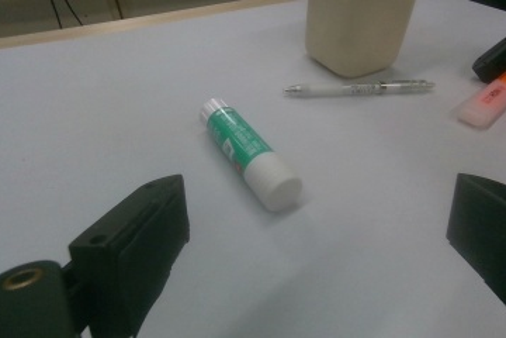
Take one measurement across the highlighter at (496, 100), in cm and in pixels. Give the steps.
Actual size: about 2.6 cm
Opposite edges: (485, 89), (505, 109)
Size in pixels = sqrt((505 - 485)^2 + (109 - 89)^2) = 28 px
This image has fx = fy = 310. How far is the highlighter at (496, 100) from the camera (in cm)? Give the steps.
Depth = focal length * actual size / size in pixels = 310 * 2.6 / 28 = 28.8 cm
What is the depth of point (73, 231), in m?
0.168
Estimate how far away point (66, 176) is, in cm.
19.5
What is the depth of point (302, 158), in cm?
22.1
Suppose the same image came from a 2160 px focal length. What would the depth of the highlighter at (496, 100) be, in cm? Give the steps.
Depth = focal length * actual size / size in pixels = 2160 * 2.6 / 28 = 200.6 cm
